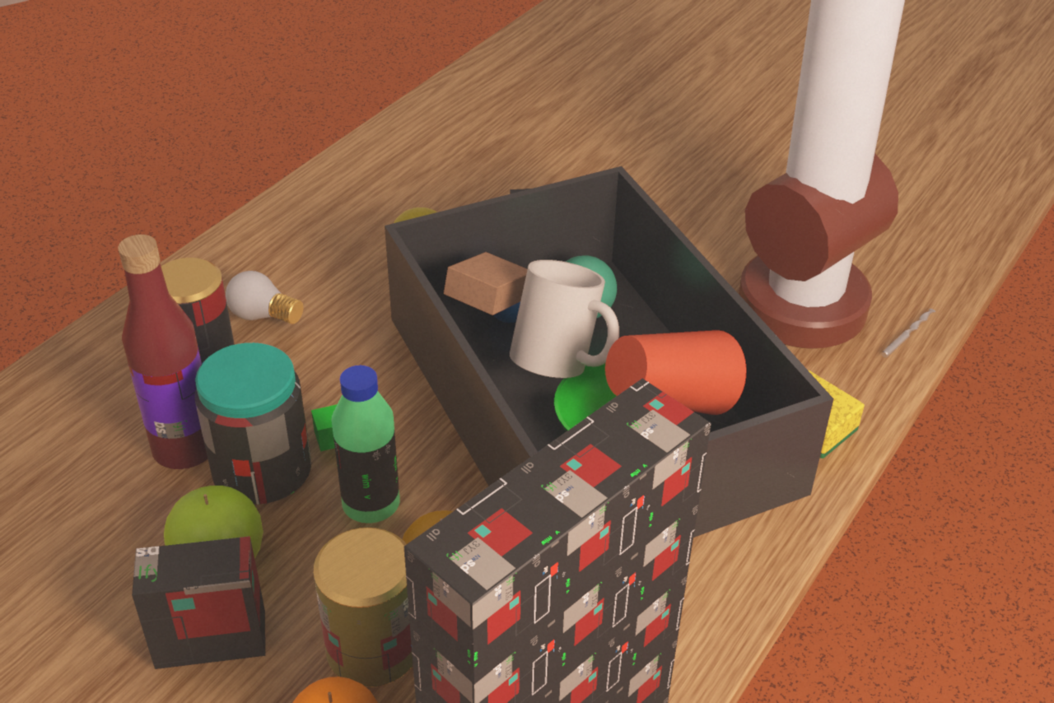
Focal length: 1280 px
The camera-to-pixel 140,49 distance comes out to 130.1 in.
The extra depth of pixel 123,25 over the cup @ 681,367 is 91.4 in.
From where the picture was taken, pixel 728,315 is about 46.6 in away.
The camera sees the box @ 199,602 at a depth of 37.7 in.
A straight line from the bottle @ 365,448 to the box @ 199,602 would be 7.2 in long.
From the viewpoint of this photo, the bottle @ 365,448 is 41.6 in away.
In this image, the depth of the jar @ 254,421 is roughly 41.8 in.
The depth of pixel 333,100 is 123.3 in.
